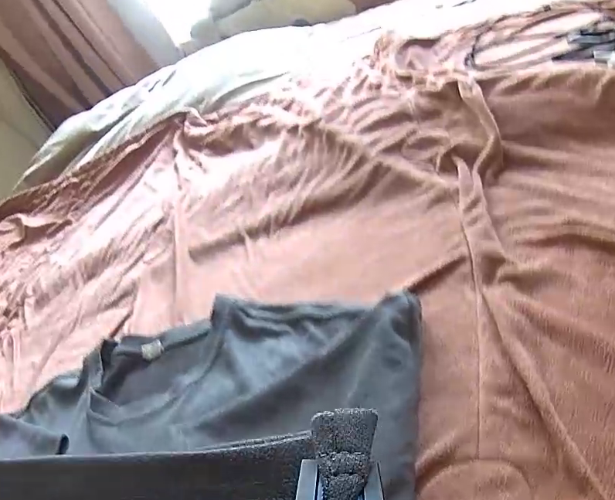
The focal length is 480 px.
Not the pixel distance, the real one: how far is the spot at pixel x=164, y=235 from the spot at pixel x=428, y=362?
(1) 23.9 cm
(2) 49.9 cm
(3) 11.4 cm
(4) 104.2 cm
2
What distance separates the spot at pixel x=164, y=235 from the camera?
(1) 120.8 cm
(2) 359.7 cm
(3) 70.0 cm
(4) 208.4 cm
3
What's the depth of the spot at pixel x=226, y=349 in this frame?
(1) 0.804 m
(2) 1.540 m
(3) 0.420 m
3
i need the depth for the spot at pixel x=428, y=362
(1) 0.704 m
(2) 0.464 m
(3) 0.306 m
3
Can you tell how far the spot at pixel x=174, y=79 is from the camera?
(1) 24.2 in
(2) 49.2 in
2
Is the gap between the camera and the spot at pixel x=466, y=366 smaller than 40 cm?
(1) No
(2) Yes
2
